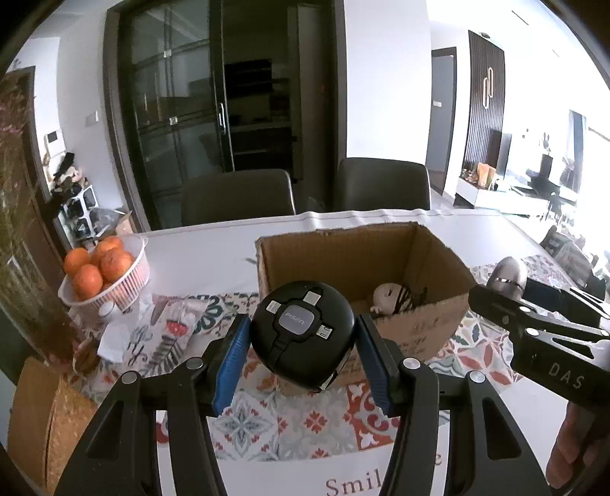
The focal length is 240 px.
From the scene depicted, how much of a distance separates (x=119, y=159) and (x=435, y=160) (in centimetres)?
397.3

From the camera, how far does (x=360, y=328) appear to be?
4.07 inches

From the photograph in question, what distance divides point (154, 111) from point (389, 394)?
1.772 metres

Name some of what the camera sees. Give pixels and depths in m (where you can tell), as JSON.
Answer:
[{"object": "woven box", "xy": [42, 420]}, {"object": "open cardboard box", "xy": [439, 324], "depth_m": 0.216}, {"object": "patterned cloth", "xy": [168, 336], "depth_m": 0.286}, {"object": "round black PISEN cable reel", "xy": [303, 334]}]

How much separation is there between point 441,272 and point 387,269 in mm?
95

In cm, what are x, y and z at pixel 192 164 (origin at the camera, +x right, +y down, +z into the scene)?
(-75.0, -64.7, 138.0)

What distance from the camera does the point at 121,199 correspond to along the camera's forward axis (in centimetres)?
131.0

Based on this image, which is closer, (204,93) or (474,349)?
(474,349)

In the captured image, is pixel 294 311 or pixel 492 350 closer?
pixel 294 311

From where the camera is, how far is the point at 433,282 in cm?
29.5

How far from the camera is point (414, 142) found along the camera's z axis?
131.4 centimetres

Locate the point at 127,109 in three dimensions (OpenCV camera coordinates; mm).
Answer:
(-1196, -1025, 1007)

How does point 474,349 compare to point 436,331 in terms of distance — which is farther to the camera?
point 474,349

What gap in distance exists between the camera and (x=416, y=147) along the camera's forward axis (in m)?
1.337

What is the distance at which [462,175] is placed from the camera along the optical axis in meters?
2.187

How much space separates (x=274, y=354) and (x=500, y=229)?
2.844 feet

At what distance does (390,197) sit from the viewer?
82.3cm

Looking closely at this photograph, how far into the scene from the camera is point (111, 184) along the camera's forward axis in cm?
122.2
